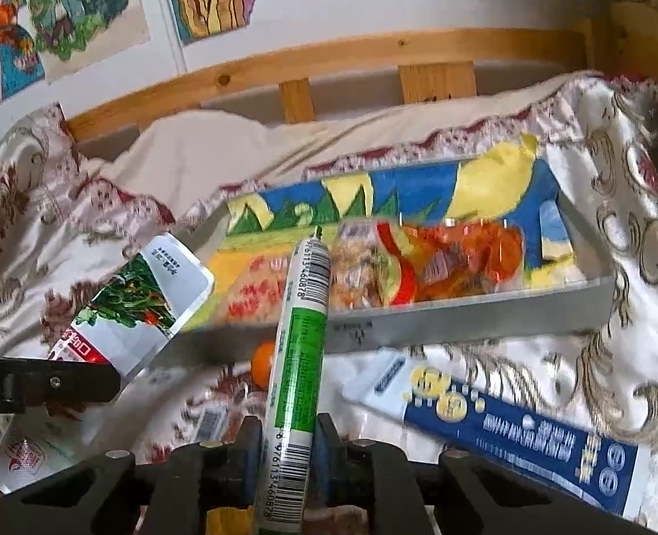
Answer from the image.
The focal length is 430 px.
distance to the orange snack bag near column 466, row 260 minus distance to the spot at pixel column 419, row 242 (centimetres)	-4
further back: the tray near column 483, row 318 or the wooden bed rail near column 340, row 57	wooden bed rail
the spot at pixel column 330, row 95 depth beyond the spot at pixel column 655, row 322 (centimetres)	42
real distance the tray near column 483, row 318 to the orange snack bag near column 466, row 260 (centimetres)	3
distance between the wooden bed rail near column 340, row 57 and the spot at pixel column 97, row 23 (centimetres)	47
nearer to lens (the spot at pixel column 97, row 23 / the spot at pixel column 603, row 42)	spot at pixel column 603, row 42
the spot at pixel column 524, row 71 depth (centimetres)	58
